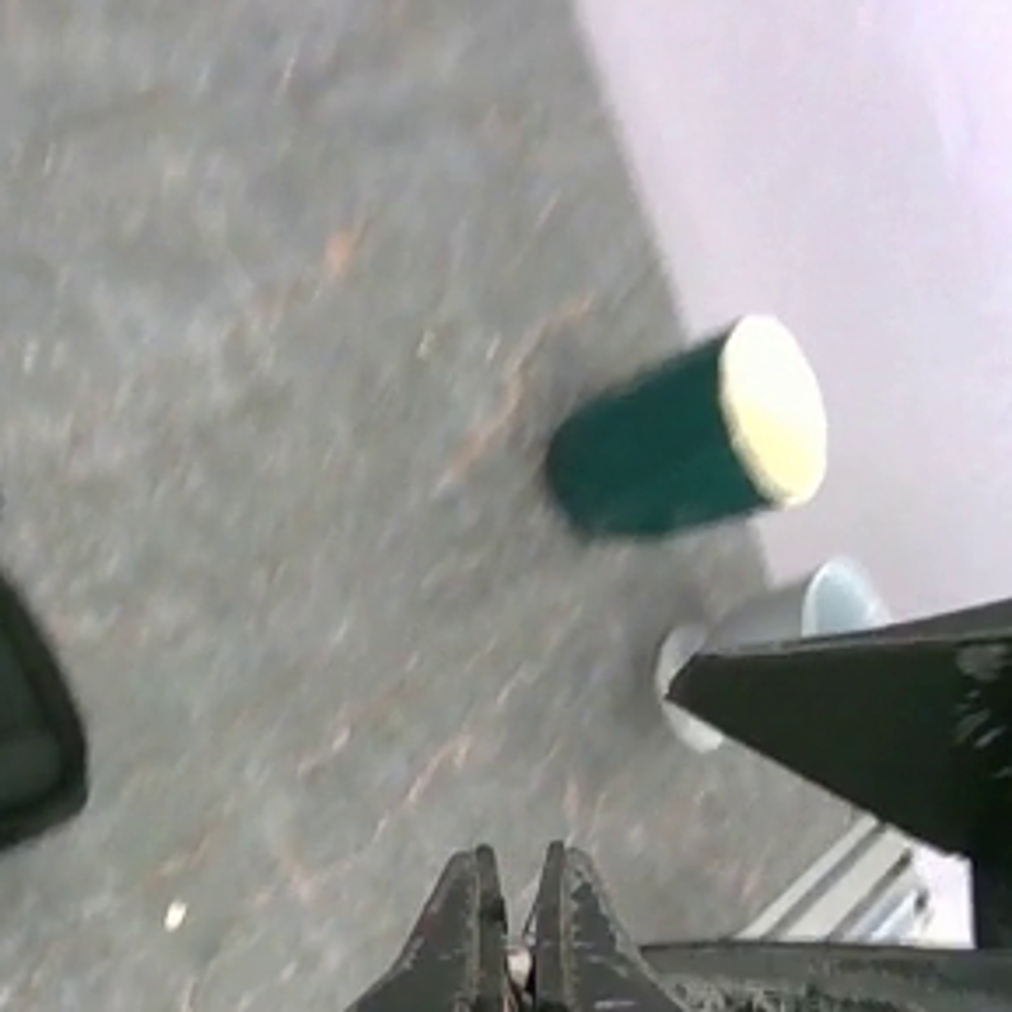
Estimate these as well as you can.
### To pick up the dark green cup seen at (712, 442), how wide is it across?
7.4 cm

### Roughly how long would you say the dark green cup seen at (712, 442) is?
13.0 cm

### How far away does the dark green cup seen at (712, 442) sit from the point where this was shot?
59.3 cm

